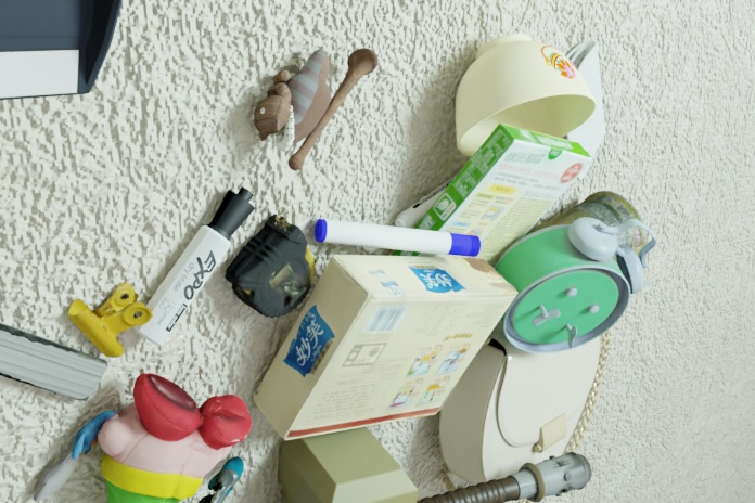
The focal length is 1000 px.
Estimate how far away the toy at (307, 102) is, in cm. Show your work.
Endpoints: (374, 51), (289, 166)
Physical size ≈ 10.0 cm
Apparent size = √((374 - 289)² + (166 - 51)²) = 143 px
Depth = focal length · physical size / apparent size = 1000 · 10.0 / 143 = 69.9 cm
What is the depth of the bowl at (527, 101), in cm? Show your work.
Endpoints: (455, 102), (597, 102)
Physical size ≈ 11.8 cm
Apparent size = 597 - 455 = 142 px
Depth = focal length · physical size / apparent size = 1000 · 11.8 / 142 = 83.1 cm
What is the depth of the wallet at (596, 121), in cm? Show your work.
Endpoints: (591, 40), (589, 156)
Physical size ≈ 11.3 cm
Apparent size = √((591 - 589)² + (156 - 40)²) = 116 px
Depth = focal length · physical size / apparent size = 1000 · 11.3 / 116 = 97.4 cm
